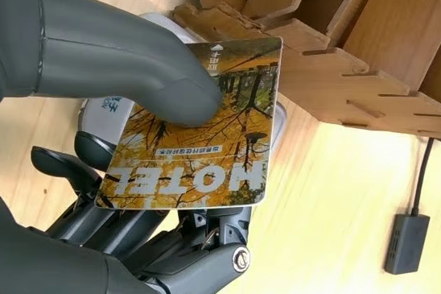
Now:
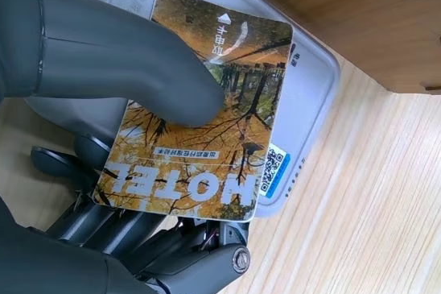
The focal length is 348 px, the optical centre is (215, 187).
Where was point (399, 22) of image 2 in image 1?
[324, 89]
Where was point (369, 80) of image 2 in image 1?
[306, 114]
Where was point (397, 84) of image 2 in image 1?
[325, 118]
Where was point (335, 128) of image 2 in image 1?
[284, 148]
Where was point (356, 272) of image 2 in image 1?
[298, 250]
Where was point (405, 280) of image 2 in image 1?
[332, 256]
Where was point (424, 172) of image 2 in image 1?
[344, 176]
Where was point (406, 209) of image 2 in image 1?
[332, 203]
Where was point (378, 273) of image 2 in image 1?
[313, 251]
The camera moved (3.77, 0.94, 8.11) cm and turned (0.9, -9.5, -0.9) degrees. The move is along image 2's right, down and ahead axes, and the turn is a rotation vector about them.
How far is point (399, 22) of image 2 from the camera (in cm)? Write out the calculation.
Same point in image 1: (324, 89)
Lens distortion: small
With the camera's turn undone = (324, 89) rotated by (-0.9, 9.5, 0.9) degrees = (392, 91)
Disparity in y = 91 - 22 = 69 px
Pixels from centre = 91 - 187 = -96 px
Depth = (focal length · move down - pixels from centre · move ahead) / disparity = (348 · 0.94 - (-96) · 8.11) / 69 = (327.12 - (-778.56)) / 69 = 1105.68 / 69 = 16.0 cm
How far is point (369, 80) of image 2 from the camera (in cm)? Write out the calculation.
Same point in image 1: (306, 114)
Lens distortion: small
With the camera's turn undone = (306, 114) rotated by (-0.9, 9.5, 0.9) degrees = (372, 117)
Disparity in y = 117 - 80 = 37 px
Pixels from centre = 117 - 187 = -70 px
Depth = (focal length · move down - pixels from centre · move ahead) / disparity = (348 · 0.94 - (-70) · 8.11) / 37 = (327.12 - (-567.7)) / 37 = 894.82 / 37 = 24.2 cm
